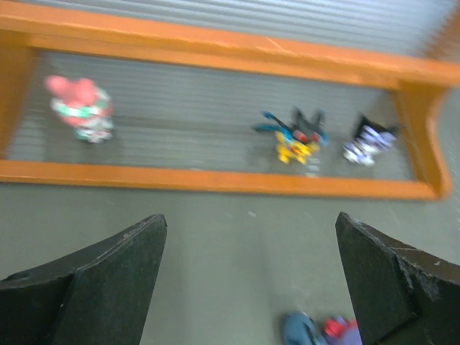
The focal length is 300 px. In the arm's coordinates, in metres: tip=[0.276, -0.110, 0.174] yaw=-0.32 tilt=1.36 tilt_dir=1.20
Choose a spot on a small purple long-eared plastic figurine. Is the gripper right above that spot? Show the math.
Small purple long-eared plastic figurine: pixel (343, 337)
Where the gripper would land: (218, 278)
Error right in the image ≈ 0.106 m
Error up in the image ≈ -0.051 m
Image right, in the arm's axes = (cos(yaw), sin(yaw)) = (cos(-0.32), sin(-0.32)) = (0.949, -0.315)
Image up, in the arm's axes = (-sin(yaw), cos(yaw)) = (0.315, 0.949)
Move = error right * image right + error up * image up = 0.106 * (0.949, -0.315) + (-0.051) * (0.315, 0.949) = (0.085, -0.082) m
New position = tip + move = (0.276, -0.110) + (0.085, -0.082) = (0.361, -0.192) m
Distance to move = sqrt(0.085^2 + (-0.082)^2) = 0.118 m
Lined up (within 0.02 m)? 0.118 >= 0.02, so no
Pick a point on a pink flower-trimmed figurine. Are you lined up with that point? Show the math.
Pink flower-trimmed figurine: pixel (81, 104)
Where the gripper would land: (218, 278)
Error right in the image ≈ -0.133 m
Error up in the image ≈ 0.128 m
Image right, in the arm's axes = (cos(yaw), sin(yaw)) = (cos(-0.32), sin(-0.32)) = (0.949, -0.315)
Image up, in the arm's axes = (-sin(yaw), cos(yaw)) = (0.315, 0.949)
Move = error right * image right + error up * image up = -0.133 * (0.949, -0.315) + 0.128 * (0.315, 0.949) = (-0.086, 0.163) m
New position = tip + move = (0.276, -0.110) + (-0.086, 0.163) = (0.190, 0.053) m
Distance to move = sqrt((-0.086)^2 + 0.163^2) = 0.184 m
Lined up (within 0.02 m)? 0.184 >= 0.02, so no
